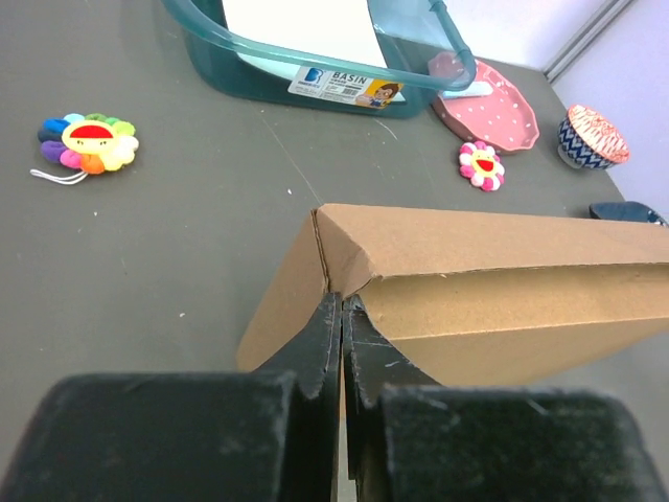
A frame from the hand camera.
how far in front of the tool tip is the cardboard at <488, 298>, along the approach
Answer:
Approx. 0.026 meters.
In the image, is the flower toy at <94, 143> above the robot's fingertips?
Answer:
Yes.
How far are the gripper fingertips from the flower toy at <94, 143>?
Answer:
About 0.285 meters.
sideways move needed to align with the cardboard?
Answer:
For the cardboard: 0.069 meters right.
